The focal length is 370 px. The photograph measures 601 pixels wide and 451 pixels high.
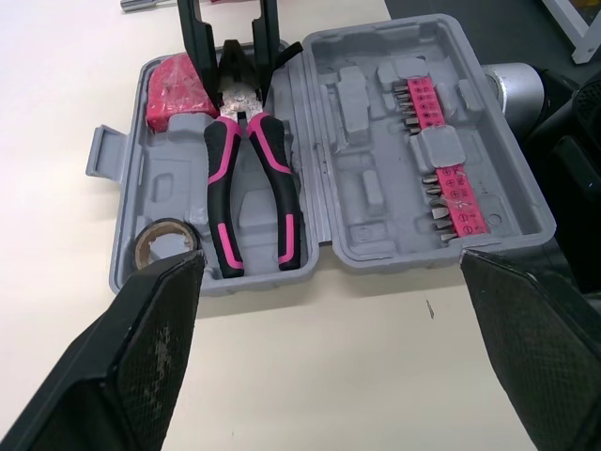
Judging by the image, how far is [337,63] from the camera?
290mm

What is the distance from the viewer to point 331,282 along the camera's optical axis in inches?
8.41

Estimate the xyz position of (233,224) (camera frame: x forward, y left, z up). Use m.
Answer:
(0.228, 0.042, 0.002)

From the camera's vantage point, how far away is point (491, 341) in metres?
0.086

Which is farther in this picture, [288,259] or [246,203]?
[246,203]

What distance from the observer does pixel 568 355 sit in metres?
0.061

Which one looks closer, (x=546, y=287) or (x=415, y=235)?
(x=546, y=287)

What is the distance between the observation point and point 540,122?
0.323m

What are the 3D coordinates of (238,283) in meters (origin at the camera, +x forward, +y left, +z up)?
(0.195, 0.034, -0.029)

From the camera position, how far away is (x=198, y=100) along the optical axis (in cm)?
26.2

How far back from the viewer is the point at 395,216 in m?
0.221

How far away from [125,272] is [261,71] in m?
0.144

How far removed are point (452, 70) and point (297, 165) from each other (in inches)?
5.49

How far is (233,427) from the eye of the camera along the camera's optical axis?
0.603 ft

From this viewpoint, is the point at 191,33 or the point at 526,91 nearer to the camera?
the point at 191,33

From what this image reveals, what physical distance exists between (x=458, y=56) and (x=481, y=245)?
151 mm

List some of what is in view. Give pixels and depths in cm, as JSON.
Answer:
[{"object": "red tape measure", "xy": [177, 88], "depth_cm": 26.7}]

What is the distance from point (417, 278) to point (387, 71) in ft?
0.486
